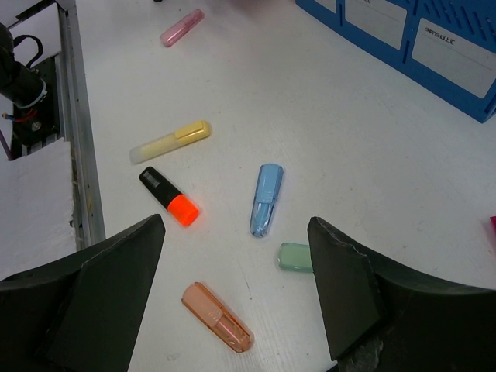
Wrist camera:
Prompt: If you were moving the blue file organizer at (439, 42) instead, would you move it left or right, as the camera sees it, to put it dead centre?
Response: left

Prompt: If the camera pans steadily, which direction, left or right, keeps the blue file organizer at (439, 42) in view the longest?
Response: right

